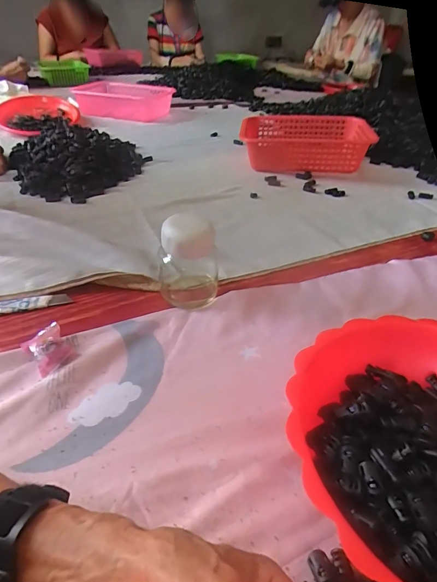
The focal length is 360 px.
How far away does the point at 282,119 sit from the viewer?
0.90 m

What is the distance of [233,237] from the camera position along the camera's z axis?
0.59m

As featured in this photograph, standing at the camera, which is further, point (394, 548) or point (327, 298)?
point (327, 298)

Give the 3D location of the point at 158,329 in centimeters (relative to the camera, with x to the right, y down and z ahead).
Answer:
(-7.2, 4.6, 43.2)

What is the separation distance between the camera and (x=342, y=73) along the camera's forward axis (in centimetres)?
192.3

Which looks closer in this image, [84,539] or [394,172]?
[84,539]

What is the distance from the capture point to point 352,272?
1.718 ft

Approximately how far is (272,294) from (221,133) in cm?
73.0

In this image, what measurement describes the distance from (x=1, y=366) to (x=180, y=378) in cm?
18.8

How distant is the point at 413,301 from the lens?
0.49 meters

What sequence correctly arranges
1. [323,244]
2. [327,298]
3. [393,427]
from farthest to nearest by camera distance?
[323,244] > [327,298] > [393,427]

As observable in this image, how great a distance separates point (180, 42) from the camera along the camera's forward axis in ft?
7.74

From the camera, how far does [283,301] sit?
1.551 ft

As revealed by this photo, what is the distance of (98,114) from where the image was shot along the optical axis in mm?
1139

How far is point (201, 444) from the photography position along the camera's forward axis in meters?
0.32

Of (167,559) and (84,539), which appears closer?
(167,559)

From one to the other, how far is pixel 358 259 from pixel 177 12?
7.630 ft

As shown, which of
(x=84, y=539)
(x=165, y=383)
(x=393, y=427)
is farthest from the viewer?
(x=165, y=383)

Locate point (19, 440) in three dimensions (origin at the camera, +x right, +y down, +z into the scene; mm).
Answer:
(-177, 133, 321)

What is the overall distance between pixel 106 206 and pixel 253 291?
1.150ft

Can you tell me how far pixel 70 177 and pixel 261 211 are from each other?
1.240 ft

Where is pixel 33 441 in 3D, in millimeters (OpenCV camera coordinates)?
(-163, 134, 320)

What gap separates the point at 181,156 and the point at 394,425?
2.586 feet
